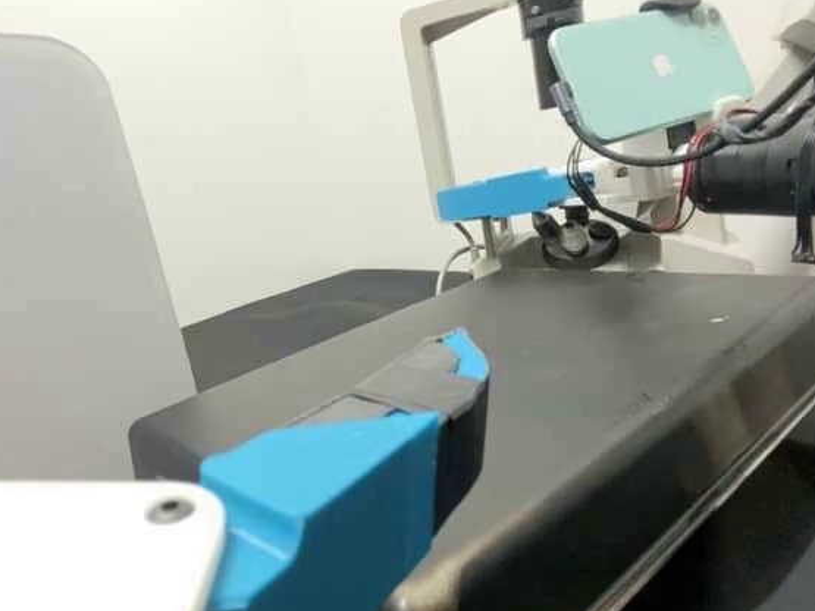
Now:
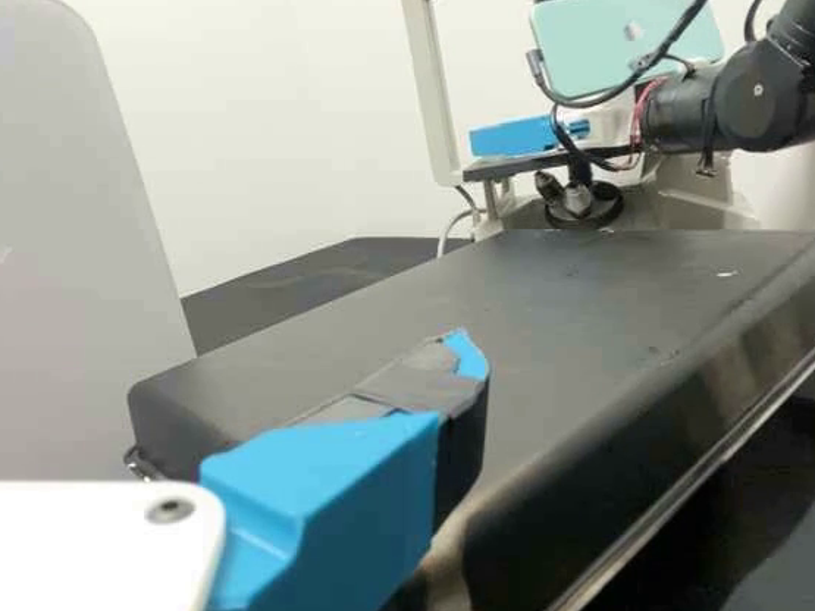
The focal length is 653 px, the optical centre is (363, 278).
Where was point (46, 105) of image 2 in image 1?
[58, 147]
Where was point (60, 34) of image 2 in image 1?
[74, 80]
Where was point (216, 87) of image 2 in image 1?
[221, 122]
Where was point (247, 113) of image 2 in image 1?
[251, 148]
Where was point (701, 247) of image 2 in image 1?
[694, 290]
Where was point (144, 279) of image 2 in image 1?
[148, 316]
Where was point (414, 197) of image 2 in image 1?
[414, 231]
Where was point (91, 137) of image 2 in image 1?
[101, 178]
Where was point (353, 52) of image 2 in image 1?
[355, 90]
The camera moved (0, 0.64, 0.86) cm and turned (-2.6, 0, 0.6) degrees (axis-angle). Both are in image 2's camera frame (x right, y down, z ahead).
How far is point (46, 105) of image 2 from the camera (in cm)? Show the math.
Same point in image 1: (58, 147)
Lens distortion: small
Corrected for the turn = (58, 147) rotated by (2.6, 0, -0.6) degrees = (53, 119)
Shift in y = 119 - 105 = 14 px
Pixels from centre = 119 - 278 = -159 px
Depth = (focal length * move down - pixels from centre * move ahead) / shift = (653 * 0.64 - (-159) * 0.86) / 14 = (417.92 - (-136.74)) / 14 = 554.66 / 14 = 39.6 cm
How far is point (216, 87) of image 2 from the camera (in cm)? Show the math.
Same point in image 1: (221, 122)
Lens distortion: small
Corrected for the turn = (221, 122) rotated by (2.6, 0, -0.6) degrees = (218, 92)
Shift in y = 92 - 87 = 5 px, too small to triangulate
Depth ~ 121.4 cm
